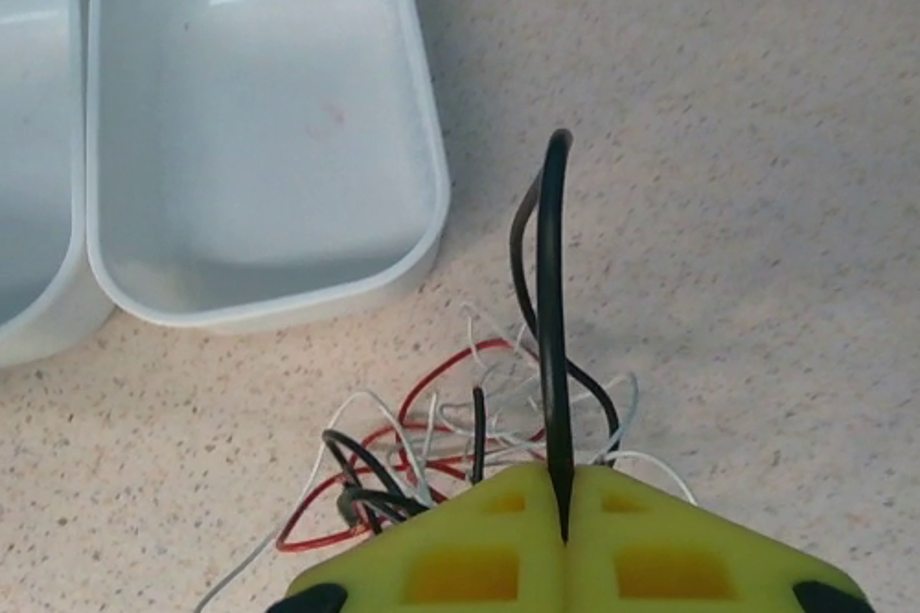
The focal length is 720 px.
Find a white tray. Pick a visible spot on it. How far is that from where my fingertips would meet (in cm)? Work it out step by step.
Where the fingertips would meet: pixel (567, 505), depth ~ 9.3 cm
White tray: pixel (269, 185), depth ~ 40.1 cm
Forward = object depth - fingertip depth = 40.1 - 9.3 = 30.8 cm
Right of the fingertips ~ -16.1 cm
Down from the fingertips ~ -6.4 cm
Straight-line distance = sqrt(forward**2 + right**2 + down**2) = sqrt(30.8**2 + (-16.1)**2 + (-6.4)**2) = 35.3 cm
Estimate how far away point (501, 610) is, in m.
0.060
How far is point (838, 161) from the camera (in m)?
0.428
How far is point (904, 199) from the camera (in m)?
0.420
